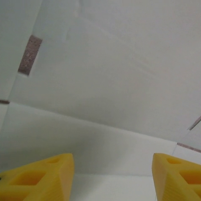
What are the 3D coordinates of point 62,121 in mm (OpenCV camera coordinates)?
(-22, 12, 98)

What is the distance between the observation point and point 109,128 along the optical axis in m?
0.115

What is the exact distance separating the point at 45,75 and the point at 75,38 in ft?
0.076

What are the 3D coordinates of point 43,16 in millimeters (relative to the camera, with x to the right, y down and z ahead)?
(-24, -36, 71)

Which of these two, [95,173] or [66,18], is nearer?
[66,18]

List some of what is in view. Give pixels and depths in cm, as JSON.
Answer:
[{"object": "pale card", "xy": [120, 84], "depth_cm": 9.9}]

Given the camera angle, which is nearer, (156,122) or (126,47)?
(126,47)

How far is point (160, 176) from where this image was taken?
0.078m

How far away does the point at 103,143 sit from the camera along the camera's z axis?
118 millimetres

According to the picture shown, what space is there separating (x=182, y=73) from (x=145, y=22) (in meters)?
0.047

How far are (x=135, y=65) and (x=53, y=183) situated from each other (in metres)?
0.073

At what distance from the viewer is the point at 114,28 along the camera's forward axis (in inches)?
3.19

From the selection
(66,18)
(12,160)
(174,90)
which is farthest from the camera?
(174,90)

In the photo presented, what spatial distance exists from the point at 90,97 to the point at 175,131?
92 mm

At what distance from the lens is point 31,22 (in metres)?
0.070

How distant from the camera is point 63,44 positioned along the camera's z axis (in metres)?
0.079

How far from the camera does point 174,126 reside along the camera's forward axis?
0.139 meters

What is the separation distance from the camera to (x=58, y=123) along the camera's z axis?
98 millimetres
